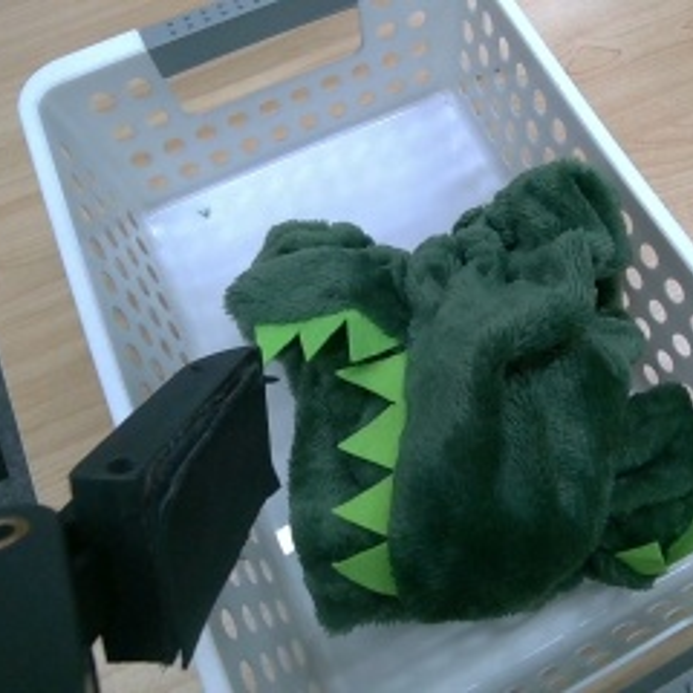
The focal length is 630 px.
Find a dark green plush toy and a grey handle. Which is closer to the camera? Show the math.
Dark green plush toy: at (495, 483), depth ≈ 13.7 cm
Grey handle: at (171, 41), depth ≈ 22.0 cm
Depths: 13.7 < 22.0
Closer: dark green plush toy
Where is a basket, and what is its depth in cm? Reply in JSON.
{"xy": [379, 140], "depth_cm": 28.9}
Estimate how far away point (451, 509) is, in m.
0.135
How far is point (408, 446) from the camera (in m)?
0.147
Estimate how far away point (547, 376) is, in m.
0.160
